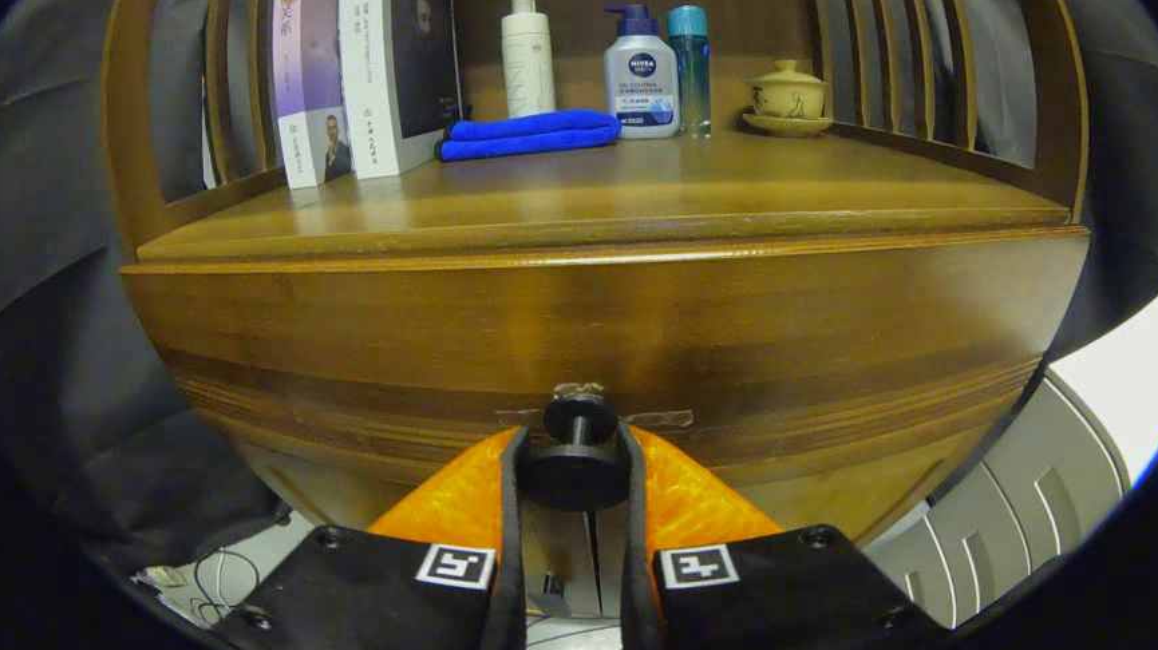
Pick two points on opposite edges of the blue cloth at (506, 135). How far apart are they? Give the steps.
Physical size ≈ 13.4 cm
Endpoints: (443, 142), (621, 124)
Size in the image = √((621 − 443)² + (142 − 124)²) = 179 px
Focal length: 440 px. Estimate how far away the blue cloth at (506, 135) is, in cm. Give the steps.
Depth = focal length × physical size / size in the image = 440 × 13.4 / 179 = 32.9 cm
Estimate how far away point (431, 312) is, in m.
0.14
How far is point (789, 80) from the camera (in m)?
0.32
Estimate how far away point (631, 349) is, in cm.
14.3
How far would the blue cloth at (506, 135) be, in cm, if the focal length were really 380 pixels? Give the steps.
Depth = focal length × physical size / size in the image = 380 × 13.4 / 179 = 28.4 cm
